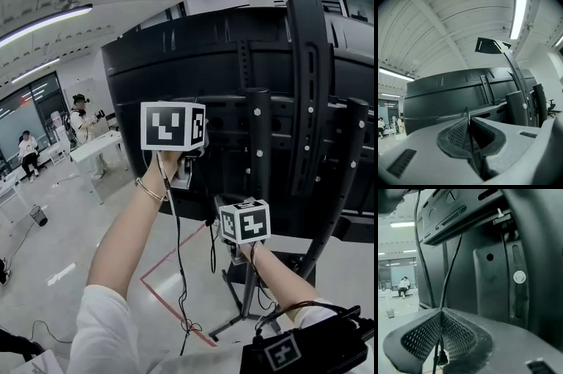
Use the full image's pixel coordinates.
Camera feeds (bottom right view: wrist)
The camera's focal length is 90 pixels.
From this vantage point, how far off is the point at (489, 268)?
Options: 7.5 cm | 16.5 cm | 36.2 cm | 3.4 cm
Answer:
16.5 cm
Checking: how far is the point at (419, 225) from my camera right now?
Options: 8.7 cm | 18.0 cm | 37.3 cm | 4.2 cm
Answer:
37.3 cm
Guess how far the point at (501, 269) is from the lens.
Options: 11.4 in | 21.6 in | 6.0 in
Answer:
6.0 in
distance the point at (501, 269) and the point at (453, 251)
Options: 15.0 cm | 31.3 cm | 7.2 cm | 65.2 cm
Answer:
15.0 cm
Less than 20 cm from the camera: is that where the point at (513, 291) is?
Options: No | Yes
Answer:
Yes
